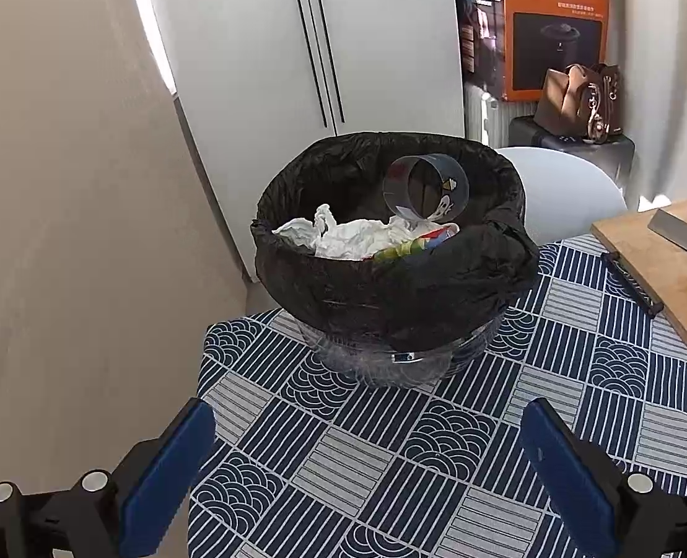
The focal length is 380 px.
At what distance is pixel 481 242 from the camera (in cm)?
23.9

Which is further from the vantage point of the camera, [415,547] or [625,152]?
[625,152]

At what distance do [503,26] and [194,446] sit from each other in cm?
122.4

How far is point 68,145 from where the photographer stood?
0.51 meters

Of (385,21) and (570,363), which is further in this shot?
(385,21)

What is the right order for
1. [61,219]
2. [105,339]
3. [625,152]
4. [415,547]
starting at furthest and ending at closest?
[625,152] → [105,339] → [61,219] → [415,547]

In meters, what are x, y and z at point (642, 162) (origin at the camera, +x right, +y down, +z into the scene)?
(0.984, -0.404, 0.942)

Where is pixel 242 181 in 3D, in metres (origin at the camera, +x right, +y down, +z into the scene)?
(-0.380, -0.367, 1.369)

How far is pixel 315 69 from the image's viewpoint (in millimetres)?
1144

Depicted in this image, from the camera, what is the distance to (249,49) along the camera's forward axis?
1.06 metres

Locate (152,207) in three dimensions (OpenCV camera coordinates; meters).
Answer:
(-0.464, -0.175, 0.836)

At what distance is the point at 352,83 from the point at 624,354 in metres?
1.18

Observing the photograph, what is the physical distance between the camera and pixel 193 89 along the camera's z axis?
111.1cm

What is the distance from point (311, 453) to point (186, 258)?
0.80 m

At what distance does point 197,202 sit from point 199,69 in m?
0.46

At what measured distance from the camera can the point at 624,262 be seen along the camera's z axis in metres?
0.43

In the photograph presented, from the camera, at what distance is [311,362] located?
1.407 ft

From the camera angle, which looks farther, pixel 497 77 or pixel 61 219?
pixel 497 77

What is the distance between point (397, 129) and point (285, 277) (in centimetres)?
120.5

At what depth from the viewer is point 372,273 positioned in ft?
0.80

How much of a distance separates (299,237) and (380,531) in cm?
26.9

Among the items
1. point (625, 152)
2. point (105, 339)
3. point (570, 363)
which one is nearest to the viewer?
point (570, 363)

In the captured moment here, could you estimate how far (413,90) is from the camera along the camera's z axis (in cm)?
124.0
